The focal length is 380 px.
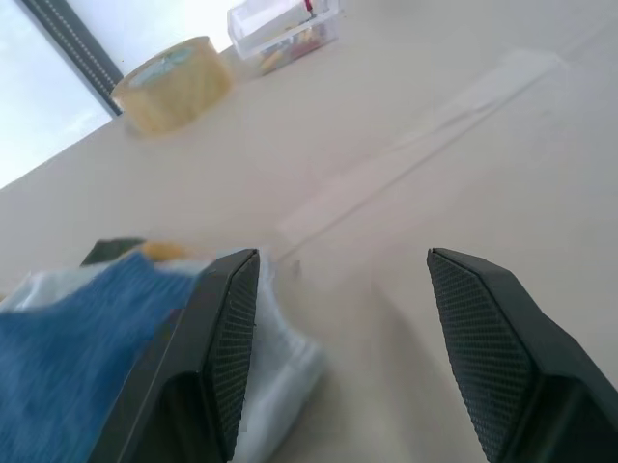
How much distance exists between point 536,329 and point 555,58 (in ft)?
0.649

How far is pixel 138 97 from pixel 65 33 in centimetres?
35.6

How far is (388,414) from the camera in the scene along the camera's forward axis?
0.369 feet

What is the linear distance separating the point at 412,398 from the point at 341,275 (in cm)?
5.8

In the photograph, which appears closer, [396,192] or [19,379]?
[19,379]

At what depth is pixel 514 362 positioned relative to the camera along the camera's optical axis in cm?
6.3

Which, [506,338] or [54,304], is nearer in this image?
[506,338]

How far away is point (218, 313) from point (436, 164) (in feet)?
0.475

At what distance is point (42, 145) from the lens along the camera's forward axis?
0.633 meters

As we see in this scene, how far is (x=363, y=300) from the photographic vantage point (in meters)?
0.144

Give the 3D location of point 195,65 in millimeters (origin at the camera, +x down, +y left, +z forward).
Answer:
(-155, 105, 353)

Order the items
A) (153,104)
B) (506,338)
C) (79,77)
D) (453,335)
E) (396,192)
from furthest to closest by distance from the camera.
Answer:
(79,77)
(153,104)
(396,192)
(453,335)
(506,338)

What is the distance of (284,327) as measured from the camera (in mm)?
139

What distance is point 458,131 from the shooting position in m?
0.192

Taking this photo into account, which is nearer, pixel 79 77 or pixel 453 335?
pixel 453 335

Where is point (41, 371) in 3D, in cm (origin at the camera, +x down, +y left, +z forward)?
(5.0, 9.6, 13.5)

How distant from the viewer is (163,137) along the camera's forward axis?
37.3 cm

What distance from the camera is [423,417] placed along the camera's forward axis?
10.7 centimetres

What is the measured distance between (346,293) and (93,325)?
98 millimetres

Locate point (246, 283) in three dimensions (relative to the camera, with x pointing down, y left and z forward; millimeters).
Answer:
(13, 16, 96)

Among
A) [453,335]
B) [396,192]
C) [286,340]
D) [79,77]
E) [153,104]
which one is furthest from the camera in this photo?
[79,77]

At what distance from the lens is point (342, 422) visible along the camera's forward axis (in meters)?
0.116
